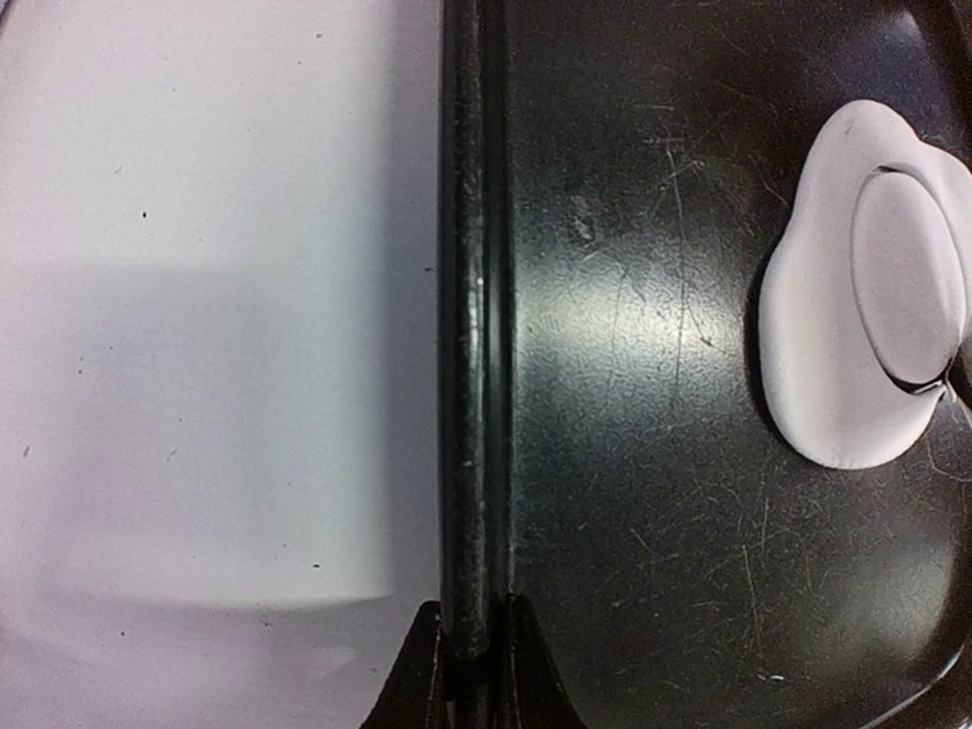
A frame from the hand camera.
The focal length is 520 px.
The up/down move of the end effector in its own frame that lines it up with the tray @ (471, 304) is 6.2 centimeters up.
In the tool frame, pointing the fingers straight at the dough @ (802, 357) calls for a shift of 7.7 centimeters right and 4.3 centimeters up.
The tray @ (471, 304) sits 6.3 centimeters from the gripper's fingertips.
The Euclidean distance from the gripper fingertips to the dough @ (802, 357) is 9.3 centimeters.
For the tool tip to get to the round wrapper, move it 12.1 centimeters right, 6.4 centimeters up and 4.5 centimeters forward.
